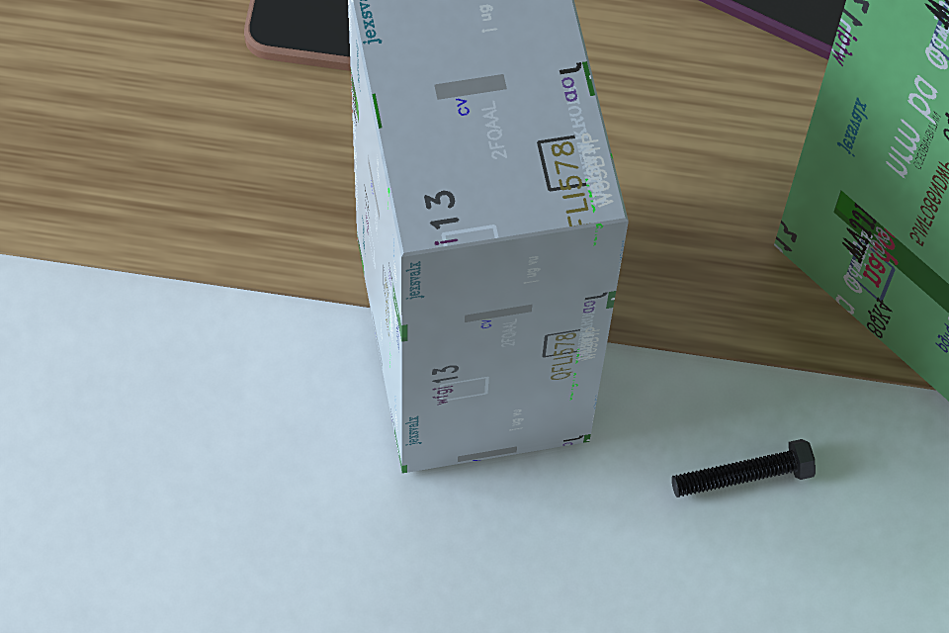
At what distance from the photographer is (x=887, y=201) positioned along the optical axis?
2.612ft

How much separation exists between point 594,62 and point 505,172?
21.8 cm

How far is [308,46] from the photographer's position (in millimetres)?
902

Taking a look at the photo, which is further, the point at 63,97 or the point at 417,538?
the point at 63,97

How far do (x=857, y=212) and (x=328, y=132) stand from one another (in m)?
0.200

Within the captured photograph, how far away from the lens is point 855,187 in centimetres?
80.6

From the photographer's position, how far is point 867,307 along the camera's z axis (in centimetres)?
85.6

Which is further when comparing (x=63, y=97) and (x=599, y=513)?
(x=63, y=97)

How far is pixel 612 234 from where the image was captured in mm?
704

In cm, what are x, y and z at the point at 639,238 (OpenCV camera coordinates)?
(5.9, -2.8, 88.1)

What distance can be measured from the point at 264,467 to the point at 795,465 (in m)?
0.181

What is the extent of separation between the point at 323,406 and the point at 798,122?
0.677ft

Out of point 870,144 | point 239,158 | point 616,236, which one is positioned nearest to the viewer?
point 616,236

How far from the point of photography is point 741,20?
92.0cm

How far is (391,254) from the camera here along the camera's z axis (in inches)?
28.55

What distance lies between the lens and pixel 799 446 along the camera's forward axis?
2.744ft

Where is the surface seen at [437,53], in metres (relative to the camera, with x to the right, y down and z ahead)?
(-0.011, -0.077, 0.720)
